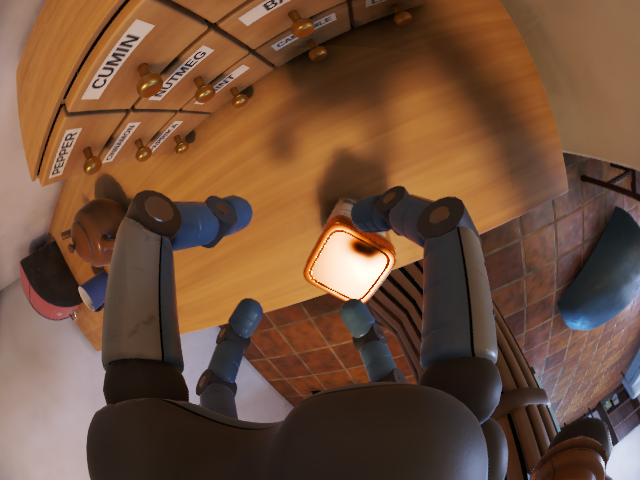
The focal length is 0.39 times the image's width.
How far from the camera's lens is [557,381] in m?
1.517

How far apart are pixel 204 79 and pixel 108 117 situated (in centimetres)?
10.8

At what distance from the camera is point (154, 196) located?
77 millimetres

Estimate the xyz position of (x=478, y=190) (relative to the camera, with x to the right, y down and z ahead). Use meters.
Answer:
(0.221, -0.069, 0.292)

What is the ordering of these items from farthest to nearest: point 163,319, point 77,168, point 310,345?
point 310,345, point 77,168, point 163,319

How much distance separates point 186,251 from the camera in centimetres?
41.8

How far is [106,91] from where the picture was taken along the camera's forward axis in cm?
11.8

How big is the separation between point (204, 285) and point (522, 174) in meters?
0.578

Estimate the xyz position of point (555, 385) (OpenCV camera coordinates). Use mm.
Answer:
(2696, 1666, 1546)

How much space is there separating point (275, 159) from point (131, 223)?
0.281m

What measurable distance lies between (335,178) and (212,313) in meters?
0.370

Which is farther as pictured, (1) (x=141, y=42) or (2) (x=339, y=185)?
(2) (x=339, y=185)

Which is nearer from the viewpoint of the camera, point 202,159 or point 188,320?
point 202,159

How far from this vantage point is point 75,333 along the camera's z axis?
0.764 meters

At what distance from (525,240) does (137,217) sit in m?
1.644

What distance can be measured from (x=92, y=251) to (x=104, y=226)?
0.178 ft

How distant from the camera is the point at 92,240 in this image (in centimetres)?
31.7

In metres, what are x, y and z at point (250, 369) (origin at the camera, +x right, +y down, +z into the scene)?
(-0.595, 1.108, 1.866)

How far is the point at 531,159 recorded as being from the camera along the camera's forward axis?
0.836 feet

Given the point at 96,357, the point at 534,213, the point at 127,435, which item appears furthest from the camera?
the point at 534,213

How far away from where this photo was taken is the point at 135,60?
112 millimetres

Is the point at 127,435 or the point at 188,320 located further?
the point at 188,320

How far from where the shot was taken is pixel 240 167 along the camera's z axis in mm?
338
